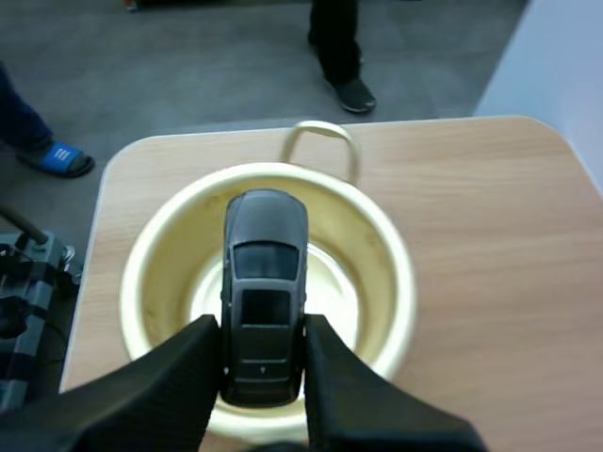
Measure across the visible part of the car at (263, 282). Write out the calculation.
Real span ≈ 6.6 cm
Edge pixels: (260, 406), (267, 189)
Span in the image = sqrt((267 - 260)^2 + (406 - 189)^2) = 217 px
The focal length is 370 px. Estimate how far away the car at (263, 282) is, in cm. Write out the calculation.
Distance = focal length * real span / span in the image = 370 * 6.6 / 217 = 11.3 cm
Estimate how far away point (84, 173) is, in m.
1.263
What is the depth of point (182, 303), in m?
0.251
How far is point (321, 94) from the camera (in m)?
1.452
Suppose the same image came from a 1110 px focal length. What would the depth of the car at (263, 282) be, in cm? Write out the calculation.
Distance = focal length * real span / span in the image = 1110 * 6.6 / 217 = 33.8 cm
